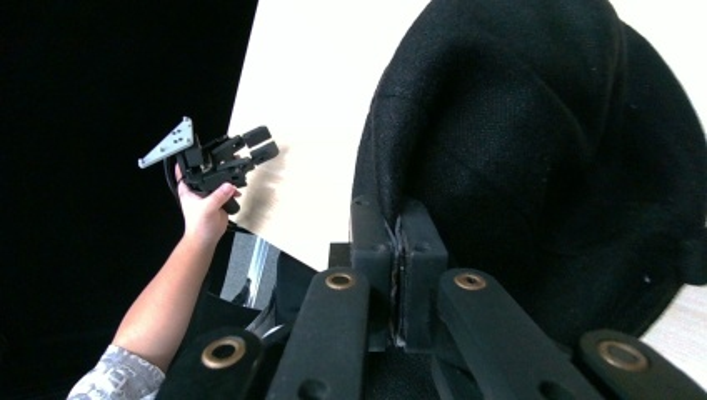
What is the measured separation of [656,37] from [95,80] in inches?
48.23

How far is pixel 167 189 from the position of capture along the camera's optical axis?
48.90 inches

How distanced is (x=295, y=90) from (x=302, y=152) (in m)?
0.11

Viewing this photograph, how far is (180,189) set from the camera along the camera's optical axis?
0.52 metres

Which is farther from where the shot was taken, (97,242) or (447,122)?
(97,242)

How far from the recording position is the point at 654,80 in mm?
167

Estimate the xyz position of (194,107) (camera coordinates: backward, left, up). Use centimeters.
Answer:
(-120.4, 52.9, 30.7)

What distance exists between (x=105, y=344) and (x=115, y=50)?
1.01m

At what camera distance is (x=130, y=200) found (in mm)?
1182

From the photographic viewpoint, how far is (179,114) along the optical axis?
1.18 meters

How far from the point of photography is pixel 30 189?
100.4 centimetres

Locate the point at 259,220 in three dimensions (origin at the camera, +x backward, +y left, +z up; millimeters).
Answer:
(-612, 158, -36)

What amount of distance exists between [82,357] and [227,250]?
2.195 ft

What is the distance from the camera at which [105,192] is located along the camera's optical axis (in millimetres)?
1125

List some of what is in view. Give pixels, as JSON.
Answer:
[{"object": "dark fabric", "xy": [534, 150]}]

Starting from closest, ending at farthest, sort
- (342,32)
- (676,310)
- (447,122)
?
(447,122), (676,310), (342,32)

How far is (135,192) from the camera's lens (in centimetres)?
118.2

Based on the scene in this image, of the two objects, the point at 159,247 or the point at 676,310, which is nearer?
the point at 676,310
